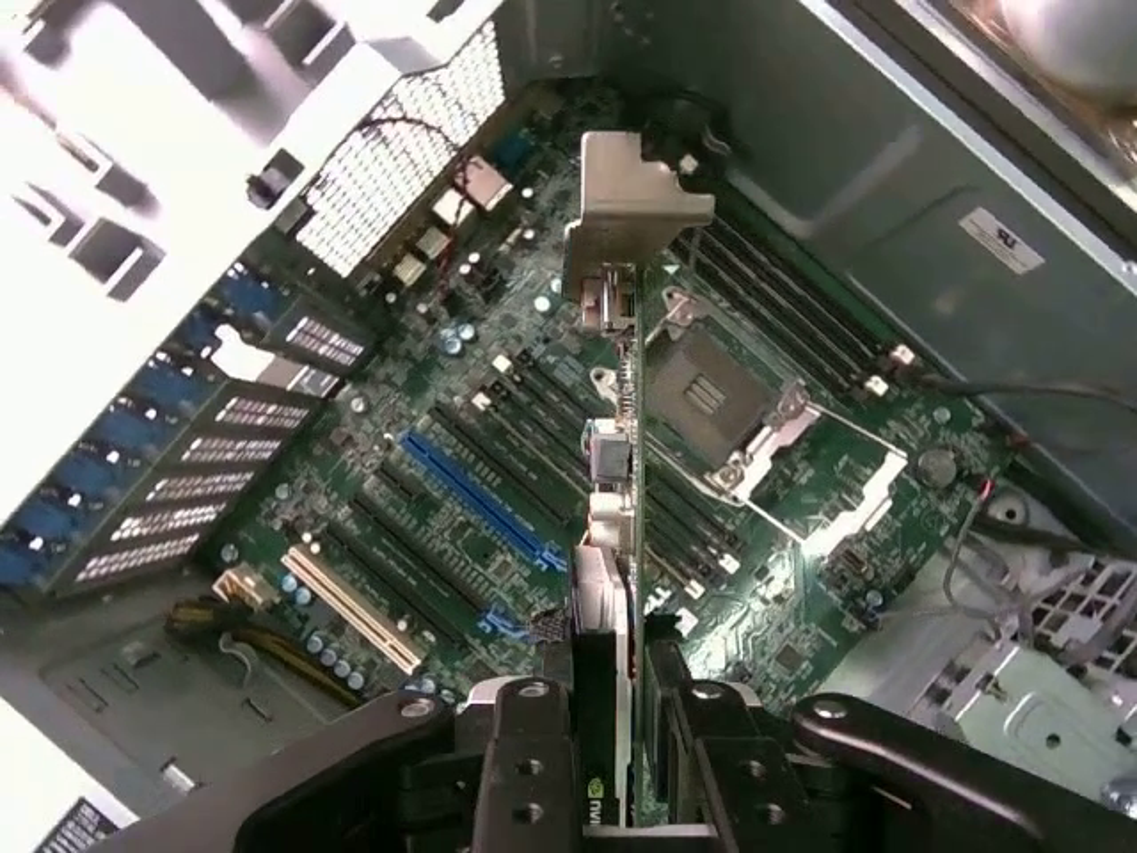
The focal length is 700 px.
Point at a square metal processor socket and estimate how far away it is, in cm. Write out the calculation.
Pixel: (731, 416)
Opposite edges: (669, 425), (731, 355)
Size in the image = sqrt((731 - 669)**2 + (425 - 355)**2) = 94 px
Physical size ~ 4.8 cm
Distance = focal length * physical size / size in the image = 700 * 4.8 / 94 = 35.7 cm
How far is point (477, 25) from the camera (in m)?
0.227
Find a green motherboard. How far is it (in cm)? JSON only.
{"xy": [429, 516], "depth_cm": 35.6}
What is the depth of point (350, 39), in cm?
35.0
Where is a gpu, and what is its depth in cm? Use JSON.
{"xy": [613, 534], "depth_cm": 15.6}
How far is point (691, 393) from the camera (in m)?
0.357
